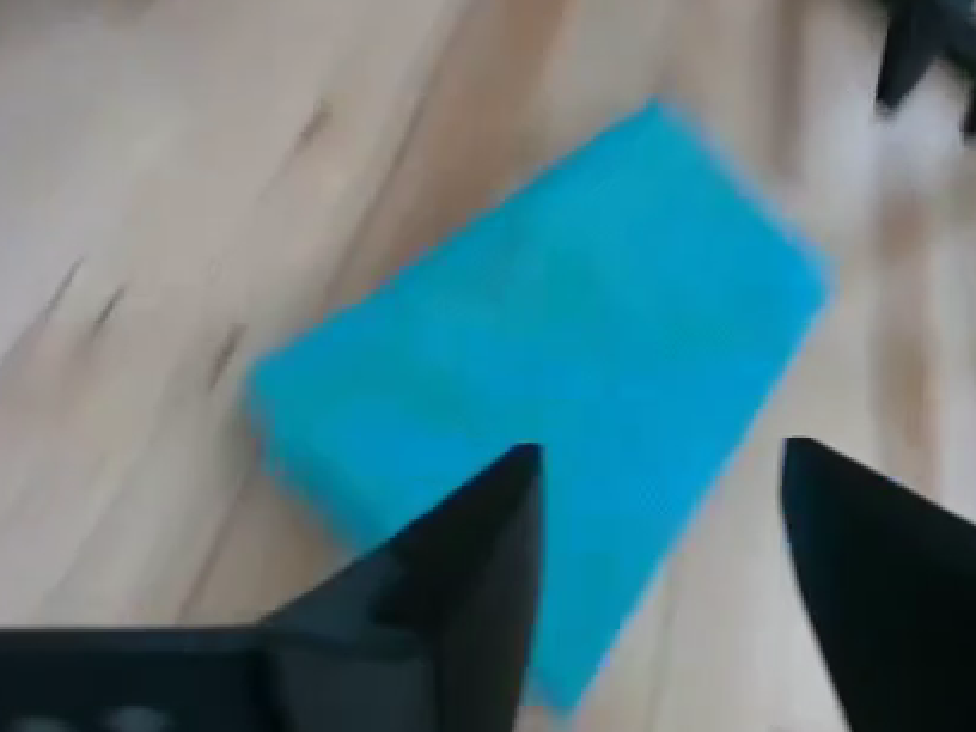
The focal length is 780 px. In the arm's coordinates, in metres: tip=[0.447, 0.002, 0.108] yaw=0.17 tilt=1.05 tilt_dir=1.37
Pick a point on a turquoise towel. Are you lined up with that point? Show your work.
Turquoise towel: pixel (589, 331)
Where the gripper would land, going straight down: (392, 631)
Gap right in the image ≈ 0.039 m
Gap up in the image ≈ 0.087 m
Image right, in the arm's axes = (cos(yaw), sin(yaw)) = (cos(0.17), sin(0.17)) = (0.986, 0.169)
Image up, in the arm's axes = (-sin(yaw), cos(yaw)) = (-0.169, 0.986)
Move = gap right · image right + gap up · image up = 0.039 · (0.986, 0.169) + 0.087 · (-0.169, 0.986) = (0.024, 0.092) m
New position = tip + move = (0.447, 0.002) + (0.024, 0.092) = (0.471, 0.094) m
Distance to move = √(0.024² + 0.092²) = 0.095 m
Lined up (within 0.02 m)? 0.095 ≥ 0.02, so no
